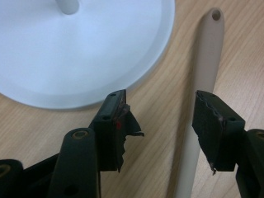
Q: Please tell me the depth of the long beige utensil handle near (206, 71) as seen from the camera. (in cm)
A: 15.5cm
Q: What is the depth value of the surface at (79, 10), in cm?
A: 18.4cm
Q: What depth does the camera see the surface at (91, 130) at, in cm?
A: 7.7cm
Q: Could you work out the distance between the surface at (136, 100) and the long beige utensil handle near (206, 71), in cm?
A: 6.9cm
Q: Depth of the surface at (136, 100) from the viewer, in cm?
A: 17.0cm
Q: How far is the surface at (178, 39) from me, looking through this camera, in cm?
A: 18.1cm
